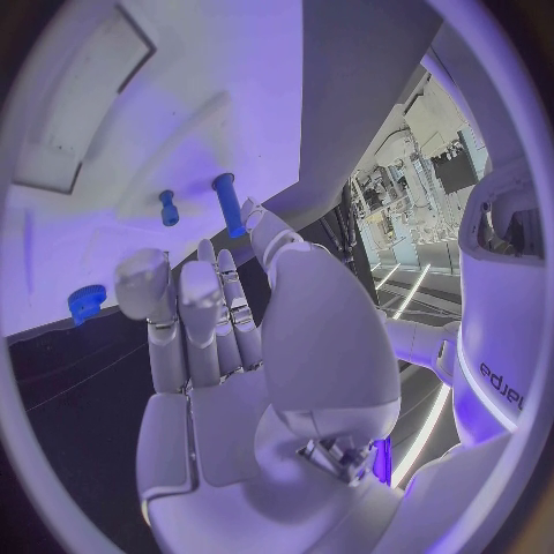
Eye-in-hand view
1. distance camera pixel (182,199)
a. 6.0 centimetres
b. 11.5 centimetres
b. 11.5 centimetres
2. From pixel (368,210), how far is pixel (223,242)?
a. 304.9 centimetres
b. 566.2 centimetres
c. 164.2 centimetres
a. 304.9 centimetres
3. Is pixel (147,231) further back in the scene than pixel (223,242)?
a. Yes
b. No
b. No
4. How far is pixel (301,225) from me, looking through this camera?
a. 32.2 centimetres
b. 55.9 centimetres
b. 55.9 centimetres
